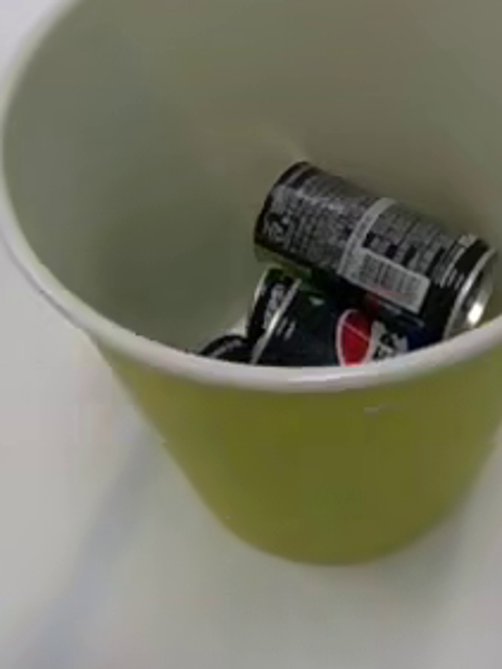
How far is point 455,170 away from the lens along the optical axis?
41.8cm

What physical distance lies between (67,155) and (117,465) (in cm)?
18.9

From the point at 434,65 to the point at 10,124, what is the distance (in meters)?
0.177

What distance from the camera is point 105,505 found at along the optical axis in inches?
18.55

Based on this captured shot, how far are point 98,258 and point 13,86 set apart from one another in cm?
8.4

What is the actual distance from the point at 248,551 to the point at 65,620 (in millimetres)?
89

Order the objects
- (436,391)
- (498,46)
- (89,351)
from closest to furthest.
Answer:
(436,391)
(498,46)
(89,351)

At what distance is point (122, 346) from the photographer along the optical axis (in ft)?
0.828

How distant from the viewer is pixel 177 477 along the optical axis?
0.475m

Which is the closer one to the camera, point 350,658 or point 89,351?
point 350,658

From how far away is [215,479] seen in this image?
13.73 inches

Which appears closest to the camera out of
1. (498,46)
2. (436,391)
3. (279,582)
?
(436,391)

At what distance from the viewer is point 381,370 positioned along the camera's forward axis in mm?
237

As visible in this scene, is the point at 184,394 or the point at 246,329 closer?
the point at 184,394

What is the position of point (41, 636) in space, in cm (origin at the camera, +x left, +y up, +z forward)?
(9.5, -13.7, 44.2)

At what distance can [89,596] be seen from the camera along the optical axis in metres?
0.448

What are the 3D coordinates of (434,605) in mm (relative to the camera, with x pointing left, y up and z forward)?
(-84, -124, 427)

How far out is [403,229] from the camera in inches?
15.56

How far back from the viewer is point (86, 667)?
432mm

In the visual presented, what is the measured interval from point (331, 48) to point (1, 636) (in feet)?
0.993

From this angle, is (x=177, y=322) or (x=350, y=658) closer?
(x=350, y=658)

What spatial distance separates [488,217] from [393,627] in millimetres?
191

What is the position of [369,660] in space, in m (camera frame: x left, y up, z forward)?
(-0.053, -0.145, 0.419)
